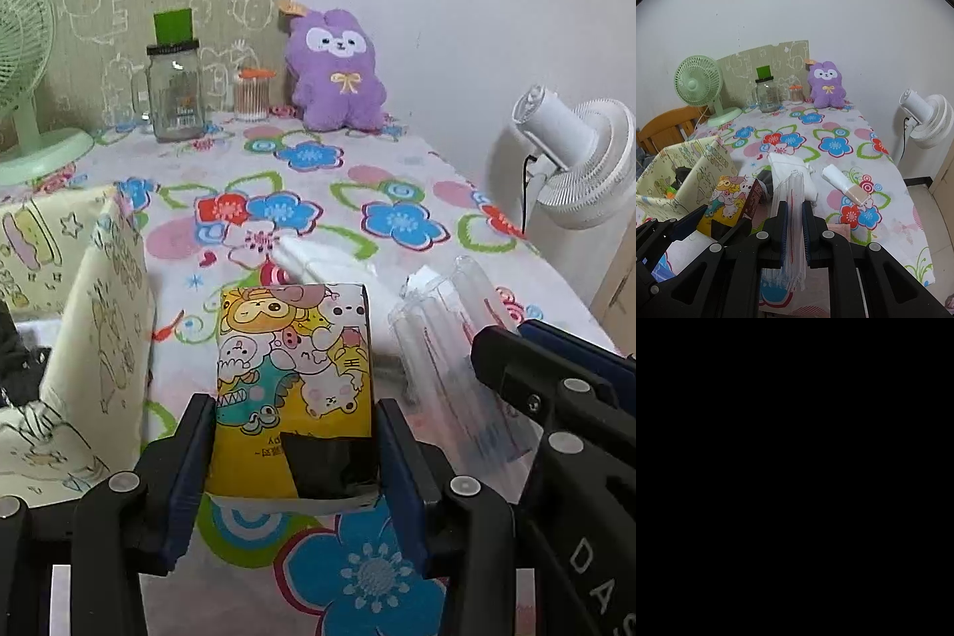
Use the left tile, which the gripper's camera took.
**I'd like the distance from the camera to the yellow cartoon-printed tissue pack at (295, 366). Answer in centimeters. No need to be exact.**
12 cm.

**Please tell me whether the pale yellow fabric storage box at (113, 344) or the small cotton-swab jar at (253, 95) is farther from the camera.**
The small cotton-swab jar.

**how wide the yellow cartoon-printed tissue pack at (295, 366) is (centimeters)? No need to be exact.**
4 cm.

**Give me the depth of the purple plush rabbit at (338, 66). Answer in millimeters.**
511 mm.

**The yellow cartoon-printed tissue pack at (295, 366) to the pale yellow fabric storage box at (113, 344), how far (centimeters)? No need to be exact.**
10 cm.

